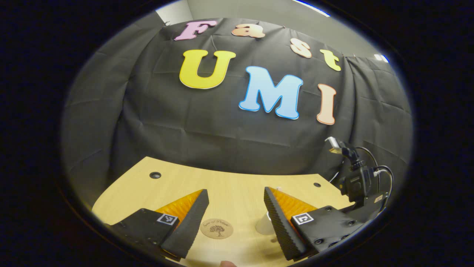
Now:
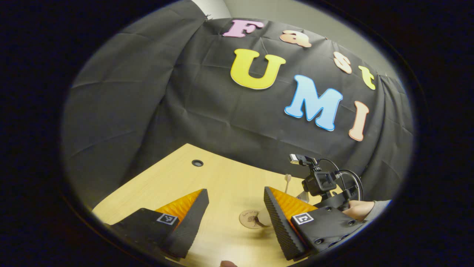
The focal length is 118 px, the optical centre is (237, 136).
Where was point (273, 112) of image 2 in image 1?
[227, 109]
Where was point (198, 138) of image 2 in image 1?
[156, 149]
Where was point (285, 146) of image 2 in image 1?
[247, 144]
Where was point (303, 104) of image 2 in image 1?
[258, 96]
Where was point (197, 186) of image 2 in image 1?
[155, 198]
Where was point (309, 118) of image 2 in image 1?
[267, 110]
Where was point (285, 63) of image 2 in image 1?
[235, 57]
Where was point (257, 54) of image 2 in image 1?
[206, 52]
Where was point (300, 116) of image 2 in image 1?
[258, 109]
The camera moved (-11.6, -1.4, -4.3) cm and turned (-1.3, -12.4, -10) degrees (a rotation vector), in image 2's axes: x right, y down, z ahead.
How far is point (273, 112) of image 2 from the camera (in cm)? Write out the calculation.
Same point in image 1: (227, 109)
Lens distortion: too large to triangulate
Depth by eye ≈ 74.0 cm
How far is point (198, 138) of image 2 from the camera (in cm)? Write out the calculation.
Same point in image 1: (156, 149)
Lens distortion: too large to triangulate
Depth by eye ≈ 84.8 cm
